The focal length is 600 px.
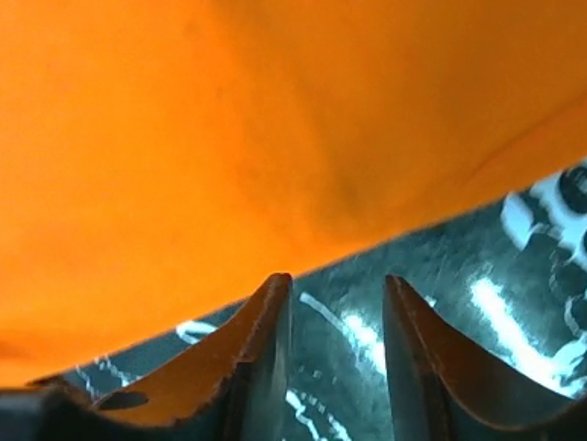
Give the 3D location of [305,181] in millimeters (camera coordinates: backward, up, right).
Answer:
(-151, 10, 3)

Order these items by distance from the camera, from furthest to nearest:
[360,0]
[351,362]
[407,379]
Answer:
[351,362] > [360,0] > [407,379]

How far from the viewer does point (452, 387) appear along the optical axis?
0.256 feet

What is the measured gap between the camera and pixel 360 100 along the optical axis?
0.132 meters

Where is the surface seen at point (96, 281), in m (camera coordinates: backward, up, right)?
(-0.203, -0.020, -0.065)

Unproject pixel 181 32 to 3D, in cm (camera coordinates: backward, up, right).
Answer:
(-13.4, 4.2, -2.5)

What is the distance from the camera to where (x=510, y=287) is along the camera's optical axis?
155mm

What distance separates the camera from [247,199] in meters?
0.161

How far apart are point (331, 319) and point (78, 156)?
0.087 metres

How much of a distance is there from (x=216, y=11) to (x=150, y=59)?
0.073 feet

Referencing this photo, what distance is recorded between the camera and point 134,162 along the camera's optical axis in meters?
0.163

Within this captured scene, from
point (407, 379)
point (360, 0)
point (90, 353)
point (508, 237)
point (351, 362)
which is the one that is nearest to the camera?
point (407, 379)

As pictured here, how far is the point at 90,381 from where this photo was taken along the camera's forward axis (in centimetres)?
24.9

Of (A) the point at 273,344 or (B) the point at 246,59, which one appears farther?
(B) the point at 246,59

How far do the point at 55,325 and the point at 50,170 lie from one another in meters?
0.074

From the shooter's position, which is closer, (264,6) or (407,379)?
(407,379)

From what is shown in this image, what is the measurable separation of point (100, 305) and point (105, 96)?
87 millimetres

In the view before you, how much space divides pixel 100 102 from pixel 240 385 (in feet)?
0.321

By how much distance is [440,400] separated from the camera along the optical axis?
7.3 cm

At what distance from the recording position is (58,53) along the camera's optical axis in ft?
0.485

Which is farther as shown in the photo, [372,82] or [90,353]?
[90,353]

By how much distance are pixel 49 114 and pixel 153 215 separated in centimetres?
3.9

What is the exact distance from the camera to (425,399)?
7.7 cm
